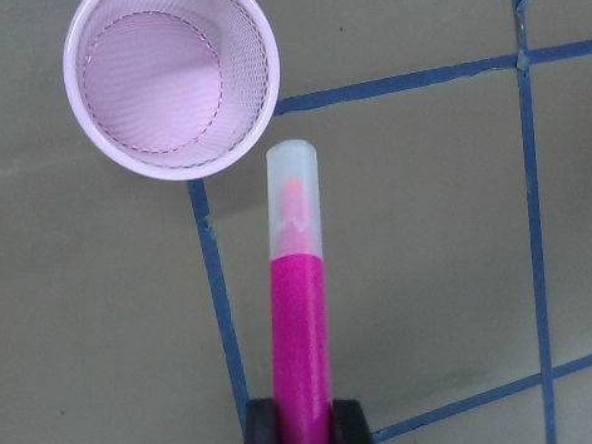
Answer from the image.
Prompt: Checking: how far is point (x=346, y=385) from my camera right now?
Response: 412 mm

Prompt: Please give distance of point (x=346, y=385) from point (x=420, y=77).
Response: 216 mm

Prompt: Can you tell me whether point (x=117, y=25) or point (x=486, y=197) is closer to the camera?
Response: point (x=117, y=25)

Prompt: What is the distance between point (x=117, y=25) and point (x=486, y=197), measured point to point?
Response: 272 mm

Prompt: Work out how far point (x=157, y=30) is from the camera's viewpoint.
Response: 322 mm

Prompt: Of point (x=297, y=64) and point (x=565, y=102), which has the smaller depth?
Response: point (x=297, y=64)

